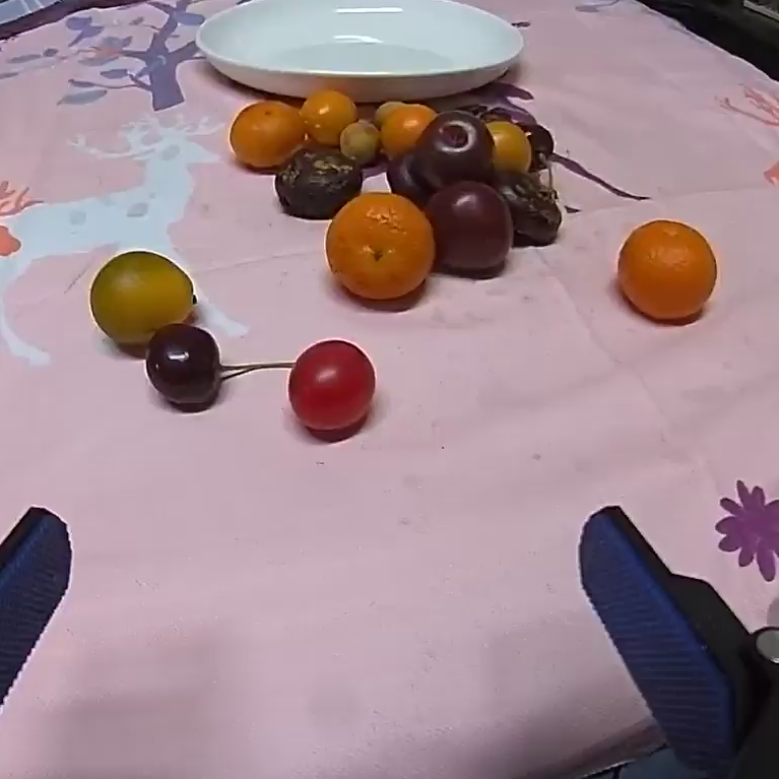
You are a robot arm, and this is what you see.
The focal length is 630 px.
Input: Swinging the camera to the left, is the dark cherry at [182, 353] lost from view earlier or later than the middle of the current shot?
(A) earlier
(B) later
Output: B
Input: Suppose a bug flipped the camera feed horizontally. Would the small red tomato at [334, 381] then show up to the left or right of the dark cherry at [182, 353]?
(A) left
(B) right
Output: A
